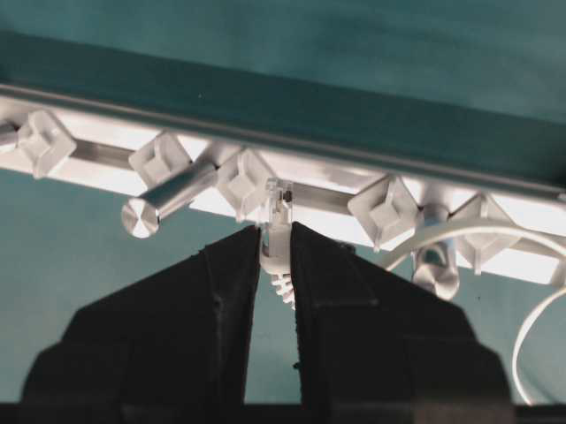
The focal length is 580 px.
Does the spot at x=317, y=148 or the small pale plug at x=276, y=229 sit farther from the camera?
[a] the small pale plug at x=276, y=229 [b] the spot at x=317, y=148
[b]
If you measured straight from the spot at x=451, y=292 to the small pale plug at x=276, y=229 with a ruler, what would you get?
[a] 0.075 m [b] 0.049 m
[b]
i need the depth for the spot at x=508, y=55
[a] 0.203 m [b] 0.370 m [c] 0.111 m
[a]
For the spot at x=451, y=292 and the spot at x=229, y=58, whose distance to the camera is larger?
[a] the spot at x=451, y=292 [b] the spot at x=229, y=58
[b]
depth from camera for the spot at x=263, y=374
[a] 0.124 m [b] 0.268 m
[b]
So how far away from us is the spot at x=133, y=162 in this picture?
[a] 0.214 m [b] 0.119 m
[a]
